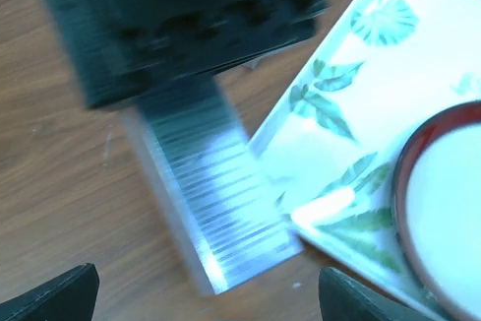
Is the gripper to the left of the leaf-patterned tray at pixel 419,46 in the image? Yes
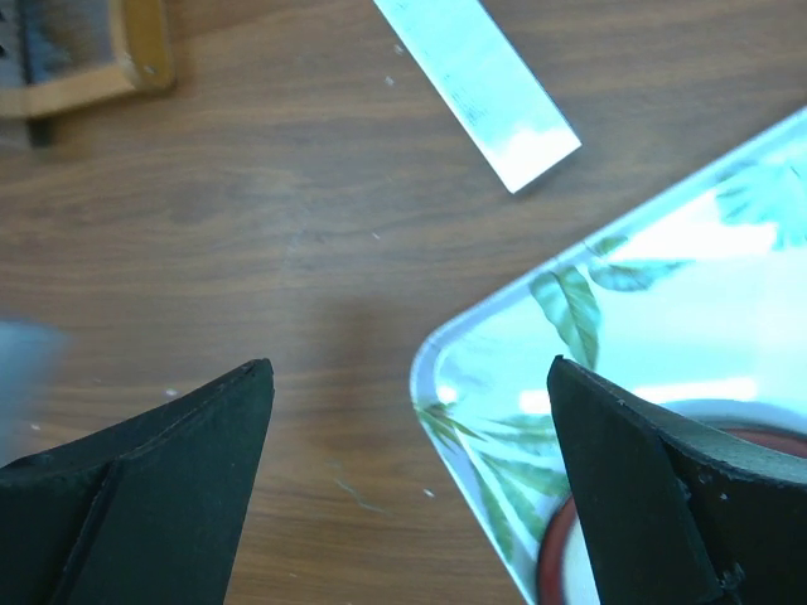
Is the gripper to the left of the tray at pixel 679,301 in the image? Yes
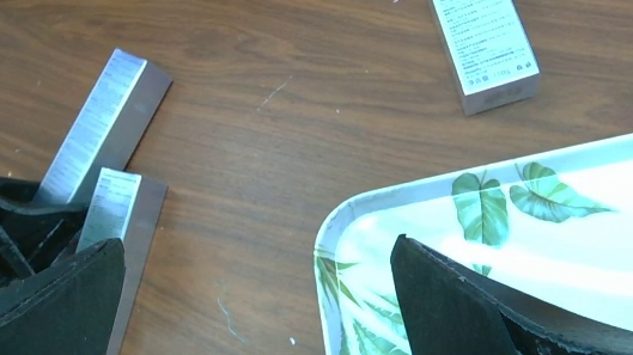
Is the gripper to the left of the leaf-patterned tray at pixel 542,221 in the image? Yes
